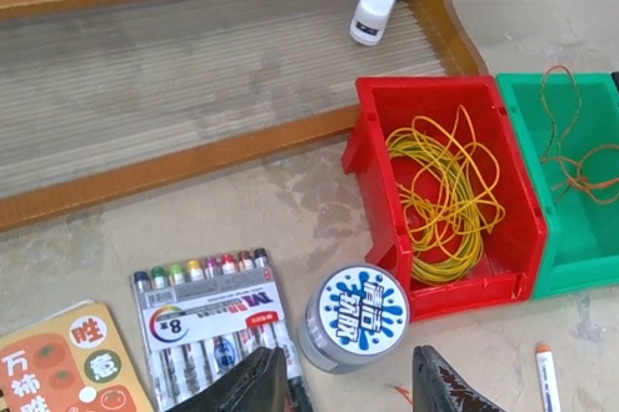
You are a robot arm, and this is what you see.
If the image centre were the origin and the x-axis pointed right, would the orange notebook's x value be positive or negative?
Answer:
negative
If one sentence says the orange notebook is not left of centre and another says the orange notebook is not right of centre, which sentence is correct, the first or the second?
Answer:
the second
